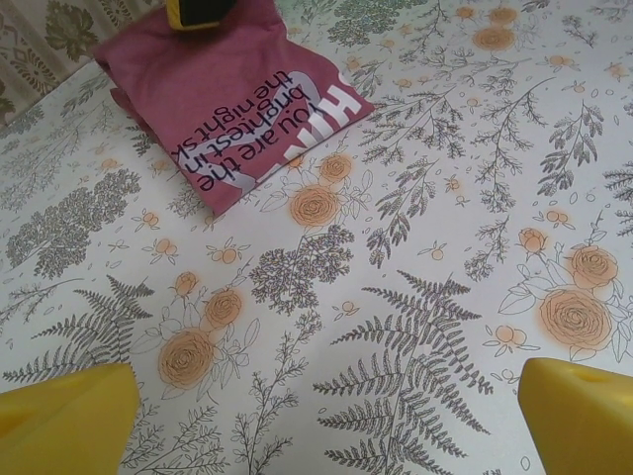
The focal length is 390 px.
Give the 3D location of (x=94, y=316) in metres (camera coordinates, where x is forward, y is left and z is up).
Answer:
(0.292, 0.172, -0.060)

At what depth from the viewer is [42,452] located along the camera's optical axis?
2.57 inches

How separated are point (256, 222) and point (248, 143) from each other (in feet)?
0.239

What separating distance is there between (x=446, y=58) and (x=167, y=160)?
0.291m

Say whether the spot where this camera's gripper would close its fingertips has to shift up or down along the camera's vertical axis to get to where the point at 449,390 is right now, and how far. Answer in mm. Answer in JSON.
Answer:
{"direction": "down", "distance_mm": 55}

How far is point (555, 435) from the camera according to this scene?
0.081 metres

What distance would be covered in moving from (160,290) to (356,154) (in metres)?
0.194

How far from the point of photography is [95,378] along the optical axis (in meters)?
0.083

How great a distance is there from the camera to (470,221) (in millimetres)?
281

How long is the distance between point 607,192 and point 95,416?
32.8 cm

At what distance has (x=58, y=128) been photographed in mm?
426

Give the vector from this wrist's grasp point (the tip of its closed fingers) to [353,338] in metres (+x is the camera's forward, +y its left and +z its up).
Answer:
(0.157, -0.020, -0.031)

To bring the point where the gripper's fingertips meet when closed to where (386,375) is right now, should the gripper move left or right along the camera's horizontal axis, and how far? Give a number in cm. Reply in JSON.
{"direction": "right", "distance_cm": 3.9}

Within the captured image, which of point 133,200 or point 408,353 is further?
point 133,200

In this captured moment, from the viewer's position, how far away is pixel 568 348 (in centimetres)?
22.7

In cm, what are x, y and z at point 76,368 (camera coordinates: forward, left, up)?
(27.2, 17.3, -9.3)

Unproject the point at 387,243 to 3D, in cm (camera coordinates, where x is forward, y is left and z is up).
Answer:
(28.3, -4.9, -0.4)

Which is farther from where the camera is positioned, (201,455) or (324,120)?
(324,120)

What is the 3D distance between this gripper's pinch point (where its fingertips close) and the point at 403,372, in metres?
0.157

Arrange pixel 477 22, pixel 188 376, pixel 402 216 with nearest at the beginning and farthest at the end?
1. pixel 188 376
2. pixel 402 216
3. pixel 477 22

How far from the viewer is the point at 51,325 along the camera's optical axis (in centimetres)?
29.4

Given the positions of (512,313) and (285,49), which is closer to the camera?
(512,313)

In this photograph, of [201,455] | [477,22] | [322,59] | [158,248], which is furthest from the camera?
[477,22]

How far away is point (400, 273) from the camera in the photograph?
0.884 ft

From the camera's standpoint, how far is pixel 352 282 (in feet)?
0.891

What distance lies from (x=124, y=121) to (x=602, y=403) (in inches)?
18.15

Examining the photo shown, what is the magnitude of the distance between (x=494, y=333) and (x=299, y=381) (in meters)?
0.125
